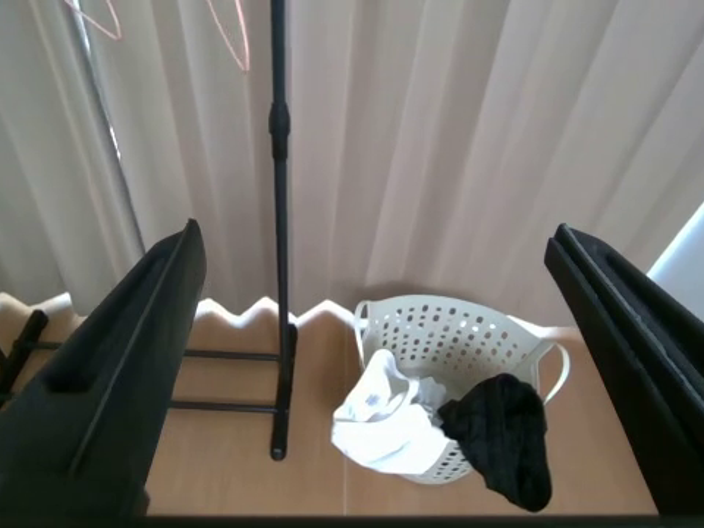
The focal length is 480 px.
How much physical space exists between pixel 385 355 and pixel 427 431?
17.7 centimetres

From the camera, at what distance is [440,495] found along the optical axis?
1186 millimetres

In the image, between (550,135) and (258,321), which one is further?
(258,321)

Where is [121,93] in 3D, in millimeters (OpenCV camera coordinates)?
(-471, -348, 957)

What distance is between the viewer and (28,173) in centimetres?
107.2

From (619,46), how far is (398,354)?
2.922ft

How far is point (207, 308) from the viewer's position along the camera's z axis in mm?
1502

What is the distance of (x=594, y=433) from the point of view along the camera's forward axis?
1.352m

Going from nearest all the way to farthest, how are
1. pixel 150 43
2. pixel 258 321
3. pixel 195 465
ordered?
pixel 150 43, pixel 195 465, pixel 258 321

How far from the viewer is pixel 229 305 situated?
4.817ft

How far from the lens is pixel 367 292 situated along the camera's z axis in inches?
56.65

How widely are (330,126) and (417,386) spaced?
23.22 inches

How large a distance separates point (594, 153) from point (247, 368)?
3.482 feet

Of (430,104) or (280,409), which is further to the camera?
(280,409)

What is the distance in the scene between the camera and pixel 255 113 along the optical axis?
3.393ft

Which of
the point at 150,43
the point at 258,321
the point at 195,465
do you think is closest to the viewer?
the point at 150,43

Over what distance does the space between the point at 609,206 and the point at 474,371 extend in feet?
1.807

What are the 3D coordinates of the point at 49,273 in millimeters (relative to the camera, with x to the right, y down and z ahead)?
(-884, 28, 1367)

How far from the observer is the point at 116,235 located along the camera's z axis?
4.065 ft

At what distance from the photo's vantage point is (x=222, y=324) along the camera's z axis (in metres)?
1.475

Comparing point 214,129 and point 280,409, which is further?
point 280,409

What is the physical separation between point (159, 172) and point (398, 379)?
0.725 m

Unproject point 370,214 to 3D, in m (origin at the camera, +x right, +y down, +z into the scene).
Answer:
(0.047, -0.126, 1.221)
